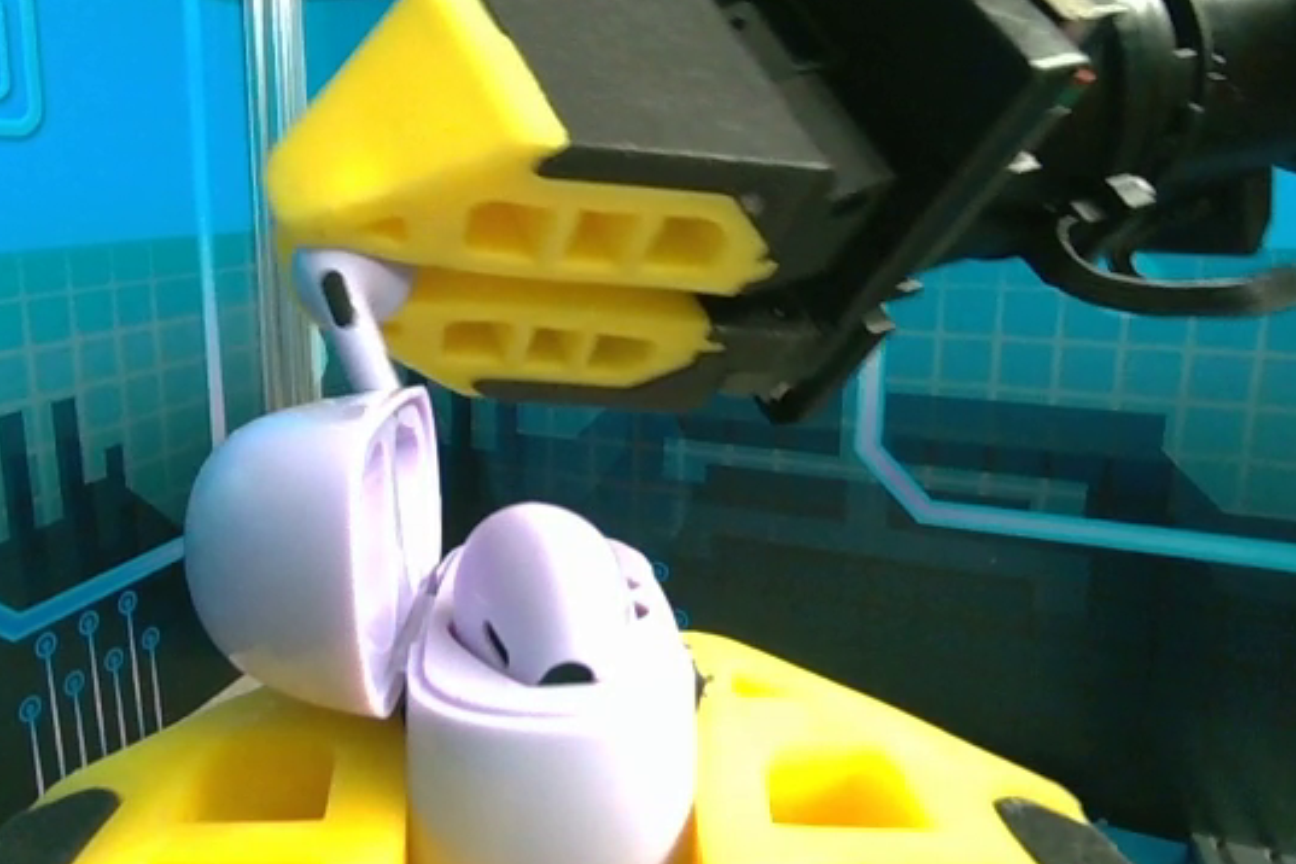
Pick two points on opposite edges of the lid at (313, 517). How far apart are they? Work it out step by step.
Actual size ≈ 2.2 cm
Edge pixels: (313, 404), (313, 703)
Size in the image = 703 − 404 = 299 px
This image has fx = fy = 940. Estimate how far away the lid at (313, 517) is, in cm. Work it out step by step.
Distance from the camera = focal length × actual size / size in the image = 940 × 2.2 / 299 = 6.9 cm
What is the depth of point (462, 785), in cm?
5.9
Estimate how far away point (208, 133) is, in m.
0.769
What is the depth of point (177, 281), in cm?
75.1
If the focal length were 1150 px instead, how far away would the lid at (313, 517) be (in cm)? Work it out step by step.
Distance from the camera = focal length × actual size / size in the image = 1150 × 2.2 / 299 = 8.5 cm
